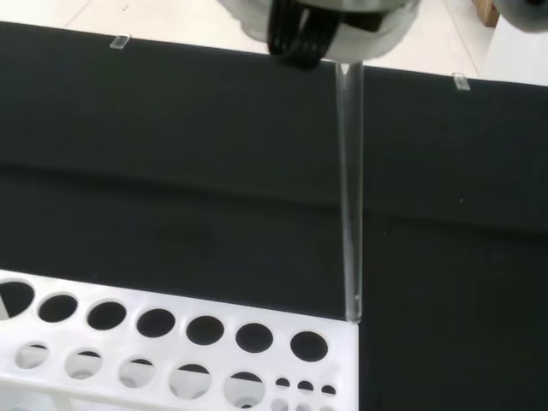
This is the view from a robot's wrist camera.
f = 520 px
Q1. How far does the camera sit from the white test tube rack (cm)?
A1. 28.5

